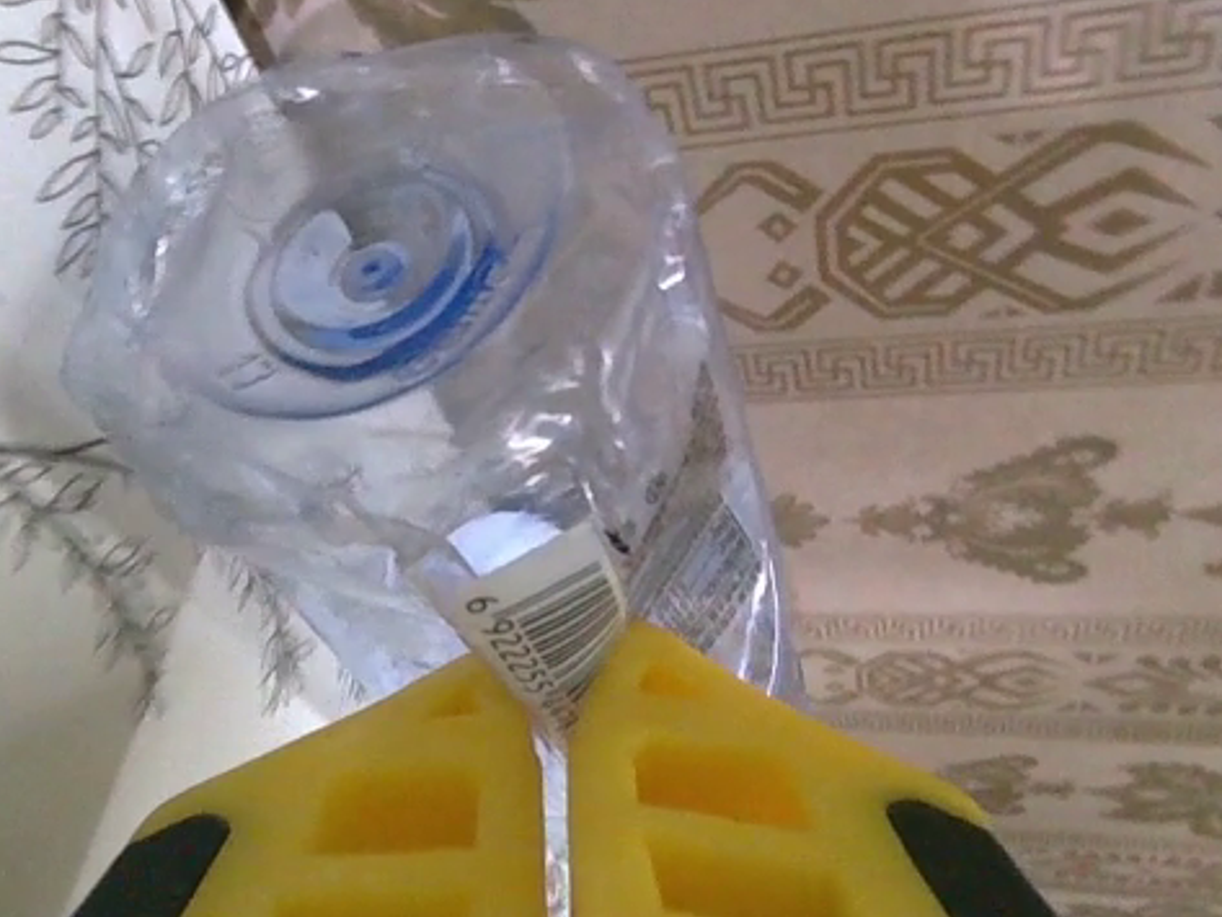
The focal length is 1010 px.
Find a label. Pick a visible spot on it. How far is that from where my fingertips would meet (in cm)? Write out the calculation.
Where the fingertips would meet: at (555, 697), depth ≈ 9.4 cm
Label: at (541, 618), depth ≈ 7.8 cm
Ahead = object depth - fingertip depth = 7.8 - 9.4 = -1.6 cm
Right of the fingertips ≈ -0.1 cm
Down from the fingertips ≈ -1.2 cm
Straight-line distance = sqrt(ahead^2 + right^2 + down^2) = sqrt((-1.6)^2 + (-0.1)^2 + (-1.2)^2) = 2.0 cm
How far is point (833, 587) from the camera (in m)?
0.205
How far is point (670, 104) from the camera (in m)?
0.123
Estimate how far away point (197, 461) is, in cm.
9.3
